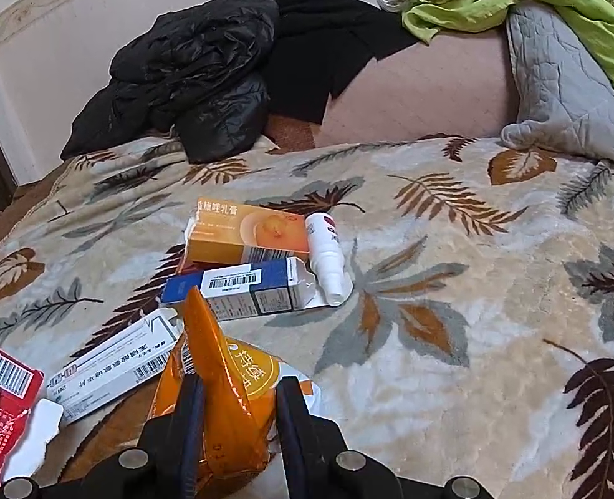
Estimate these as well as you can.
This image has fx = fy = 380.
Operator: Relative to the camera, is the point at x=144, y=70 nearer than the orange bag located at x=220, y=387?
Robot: Nope
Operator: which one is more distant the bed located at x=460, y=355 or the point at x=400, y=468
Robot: Between the point at x=400, y=468 and the bed located at x=460, y=355, the one that lies farther from the camera is the bed located at x=460, y=355.
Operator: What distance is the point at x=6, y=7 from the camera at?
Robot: By my estimate, the point at x=6, y=7 is 28.4 inches from the camera.
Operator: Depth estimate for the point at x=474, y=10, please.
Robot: The point at x=474, y=10 appears at a camera distance of 22.0 inches.
